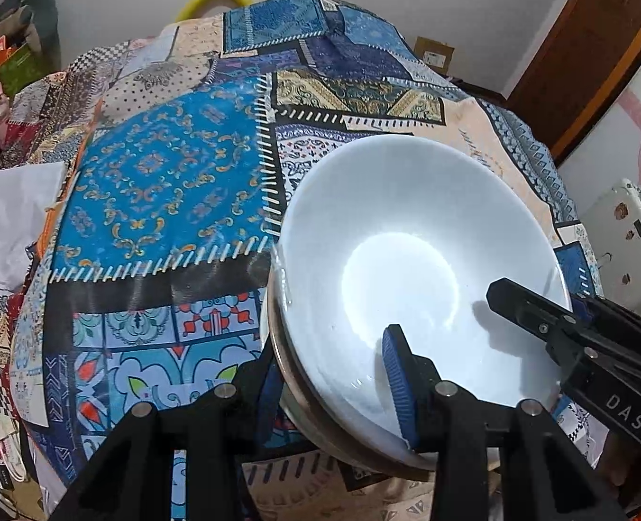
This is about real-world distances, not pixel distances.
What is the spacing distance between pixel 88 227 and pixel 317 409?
0.852 ft

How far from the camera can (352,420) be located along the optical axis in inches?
3.08

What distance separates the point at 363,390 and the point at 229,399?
6.2cm

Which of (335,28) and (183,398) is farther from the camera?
(335,28)

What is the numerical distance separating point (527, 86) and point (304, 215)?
97.33 inches

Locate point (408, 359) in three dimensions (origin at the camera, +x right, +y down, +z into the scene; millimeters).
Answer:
(30, 34, 92)

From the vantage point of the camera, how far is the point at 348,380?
112 mm

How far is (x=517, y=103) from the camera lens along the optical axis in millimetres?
1648

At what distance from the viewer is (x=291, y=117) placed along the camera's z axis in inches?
11.54

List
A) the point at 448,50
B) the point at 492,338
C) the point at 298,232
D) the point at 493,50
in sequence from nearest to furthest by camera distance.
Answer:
the point at 298,232 < the point at 492,338 < the point at 448,50 < the point at 493,50

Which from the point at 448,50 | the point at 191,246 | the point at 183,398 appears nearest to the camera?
the point at 183,398

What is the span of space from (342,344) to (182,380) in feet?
0.422

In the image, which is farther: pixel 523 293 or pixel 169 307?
pixel 169 307

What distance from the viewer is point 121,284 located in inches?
7.76

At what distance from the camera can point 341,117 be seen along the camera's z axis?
31.5cm

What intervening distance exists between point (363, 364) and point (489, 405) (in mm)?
63

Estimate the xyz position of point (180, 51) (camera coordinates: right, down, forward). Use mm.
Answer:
(-350, -503, 512)

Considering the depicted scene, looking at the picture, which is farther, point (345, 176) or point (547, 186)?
point (547, 186)

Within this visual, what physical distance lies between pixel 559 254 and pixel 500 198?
0.775 ft

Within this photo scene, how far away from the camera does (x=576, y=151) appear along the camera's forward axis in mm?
880

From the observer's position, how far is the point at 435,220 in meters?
0.155

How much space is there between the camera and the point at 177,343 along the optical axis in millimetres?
188

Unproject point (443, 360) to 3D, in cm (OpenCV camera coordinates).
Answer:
(6.4, 5.2, 13.6)
